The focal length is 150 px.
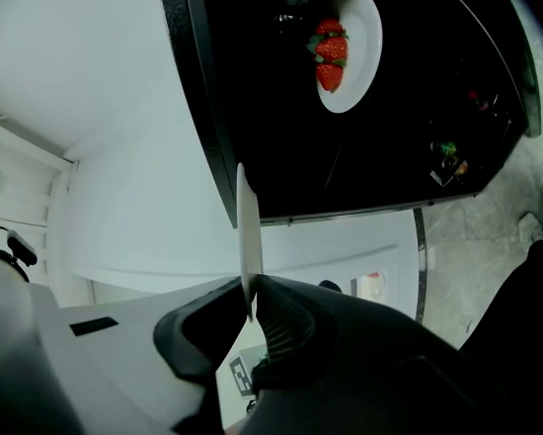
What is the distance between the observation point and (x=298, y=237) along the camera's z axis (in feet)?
2.271

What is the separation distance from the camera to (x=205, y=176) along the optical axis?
689mm

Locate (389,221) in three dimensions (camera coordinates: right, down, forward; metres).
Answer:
(0.653, 0.036, 0.729)

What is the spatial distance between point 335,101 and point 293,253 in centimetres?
61.8

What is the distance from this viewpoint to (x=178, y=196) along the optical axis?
2.207 feet

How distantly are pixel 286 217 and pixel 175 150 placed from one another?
794mm

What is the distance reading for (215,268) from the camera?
653mm

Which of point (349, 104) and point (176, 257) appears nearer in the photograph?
point (349, 104)

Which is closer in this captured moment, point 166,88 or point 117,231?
point 166,88

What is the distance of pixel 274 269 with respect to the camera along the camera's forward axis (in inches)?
26.53

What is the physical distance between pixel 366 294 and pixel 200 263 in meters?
0.925

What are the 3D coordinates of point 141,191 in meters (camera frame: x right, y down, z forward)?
(-0.741, -0.138, 0.662)

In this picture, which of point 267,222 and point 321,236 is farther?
point 321,236

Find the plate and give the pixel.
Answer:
(248, 238)

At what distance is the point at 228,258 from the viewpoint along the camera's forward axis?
66.2cm

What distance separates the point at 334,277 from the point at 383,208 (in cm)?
51.3

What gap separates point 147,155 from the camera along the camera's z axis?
2.214 feet

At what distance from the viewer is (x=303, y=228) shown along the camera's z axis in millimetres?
696
